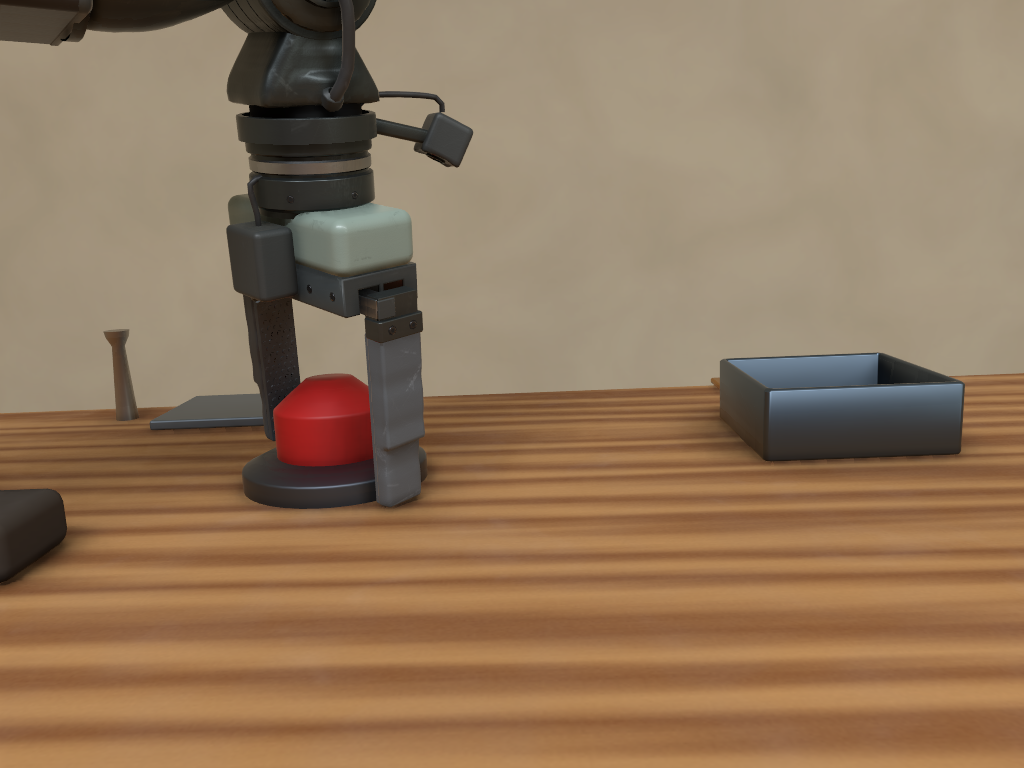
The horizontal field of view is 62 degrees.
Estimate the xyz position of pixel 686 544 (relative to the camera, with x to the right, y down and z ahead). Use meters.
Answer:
(0.081, 0.074, 0.393)

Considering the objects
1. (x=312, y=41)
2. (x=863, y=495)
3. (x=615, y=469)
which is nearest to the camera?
(x=312, y=41)

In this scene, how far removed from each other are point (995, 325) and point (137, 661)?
213.3 cm

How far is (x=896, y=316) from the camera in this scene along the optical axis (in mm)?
1998

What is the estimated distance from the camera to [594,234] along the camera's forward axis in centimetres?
196.7

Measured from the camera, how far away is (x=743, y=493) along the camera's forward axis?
46.1 centimetres

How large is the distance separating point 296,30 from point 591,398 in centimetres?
40.8

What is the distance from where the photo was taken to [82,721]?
269mm

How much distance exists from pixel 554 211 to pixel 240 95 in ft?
5.18

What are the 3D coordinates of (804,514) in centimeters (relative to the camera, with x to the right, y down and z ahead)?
(14.6, 6.5, 42.5)

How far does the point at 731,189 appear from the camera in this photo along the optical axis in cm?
194.6

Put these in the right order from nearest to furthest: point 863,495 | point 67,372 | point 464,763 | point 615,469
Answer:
point 464,763
point 863,495
point 615,469
point 67,372

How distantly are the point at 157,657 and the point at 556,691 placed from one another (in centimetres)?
14.7

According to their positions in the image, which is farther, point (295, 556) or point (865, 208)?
point (865, 208)

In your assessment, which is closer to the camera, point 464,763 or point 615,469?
point 464,763

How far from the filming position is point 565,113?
6.290 feet

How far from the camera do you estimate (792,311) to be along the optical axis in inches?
78.63

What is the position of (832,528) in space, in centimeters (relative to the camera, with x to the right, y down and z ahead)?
(15.3, 6.9, 40.5)

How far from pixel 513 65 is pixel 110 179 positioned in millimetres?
958

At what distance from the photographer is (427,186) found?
1949 millimetres

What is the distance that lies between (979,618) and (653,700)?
0.14 meters

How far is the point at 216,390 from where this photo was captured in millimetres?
2042

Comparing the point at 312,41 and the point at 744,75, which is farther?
the point at 744,75
